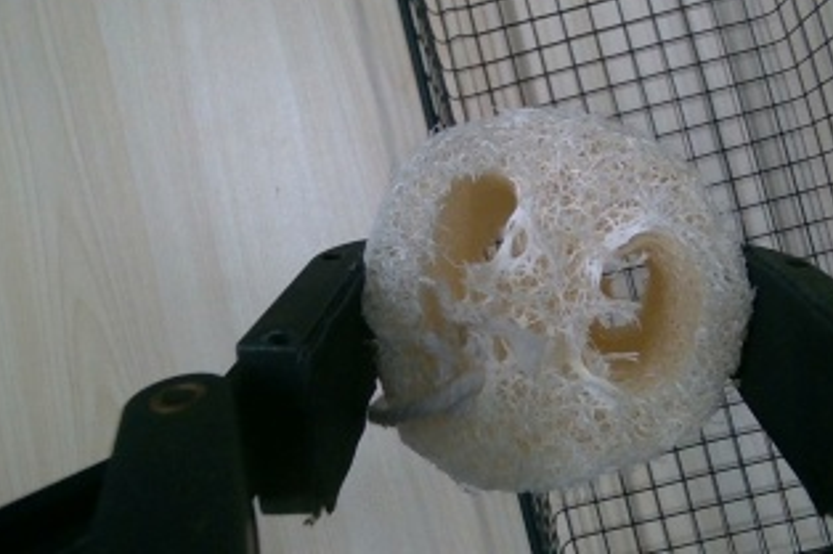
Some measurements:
<question>Camera-to-basket seen at (720,30) range in mm?</question>
<answer>About 247 millimeters</answer>
<question>Confirm or deny: the loofah sponge seen at (555,375) is wider than 100 millimeters. (Y/N)</question>
<answer>N</answer>
<question>How far is the basket seen at (720,30) away from the loofah sponge seen at (555,375) in mm?</question>
<answer>About 222 millimeters</answer>
